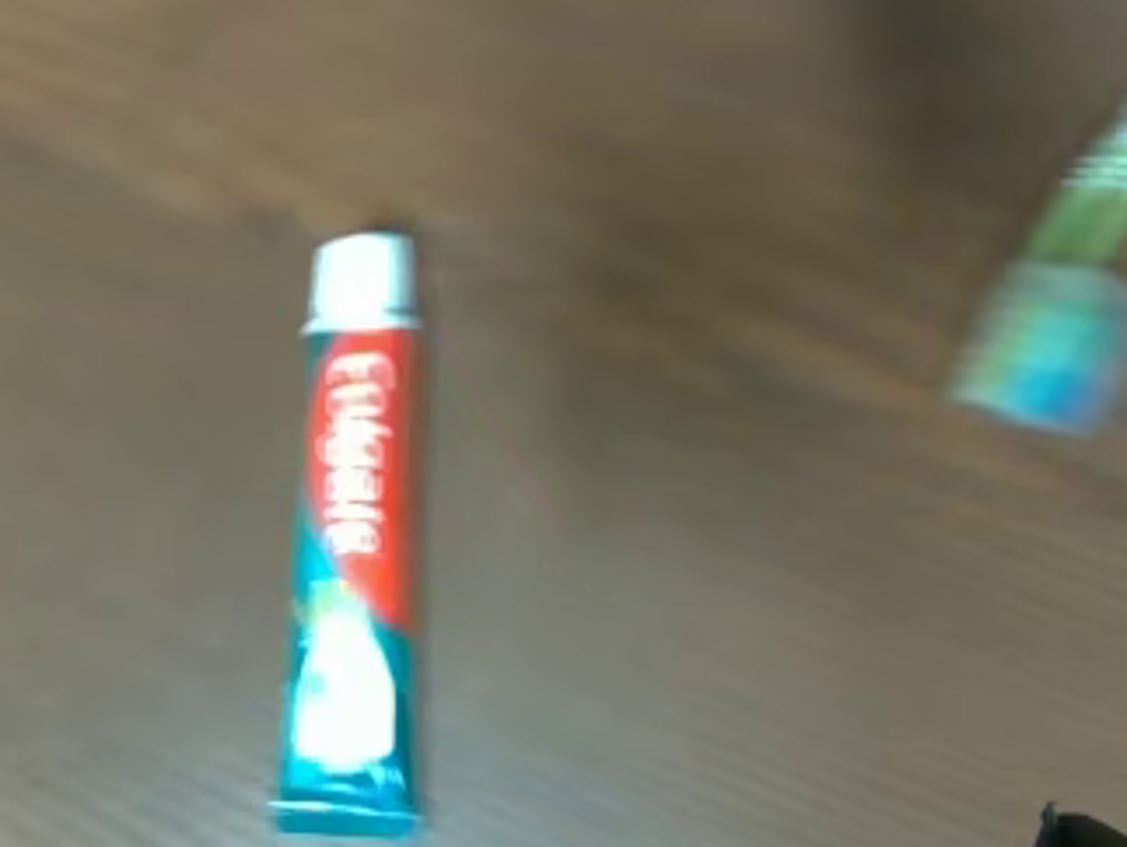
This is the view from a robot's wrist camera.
Check the length of the toothpaste at <348, 726>. Answer in centimetres. Digits only.
Answer: 14.4
Any idea how wide the toothpaste at <348, 726> is, in centimetres? Digits only.
Answer: 2.8
